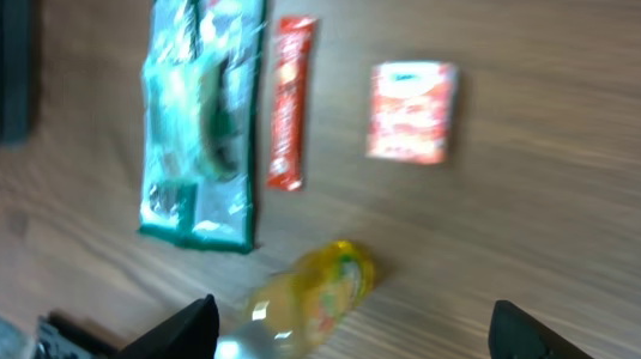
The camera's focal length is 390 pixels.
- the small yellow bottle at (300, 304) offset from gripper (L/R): left 3.4 cm
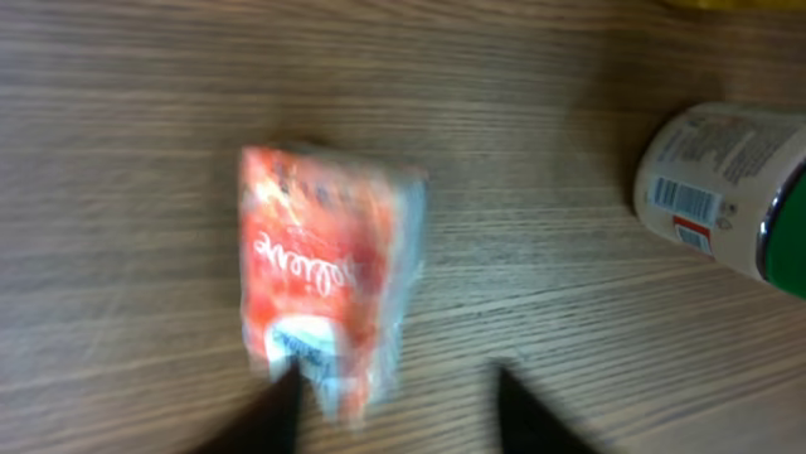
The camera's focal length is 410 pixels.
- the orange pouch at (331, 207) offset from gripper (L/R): left 1.5 cm
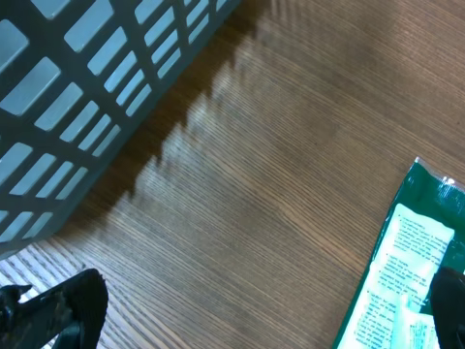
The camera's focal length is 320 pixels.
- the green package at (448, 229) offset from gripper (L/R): right 15.0 cm
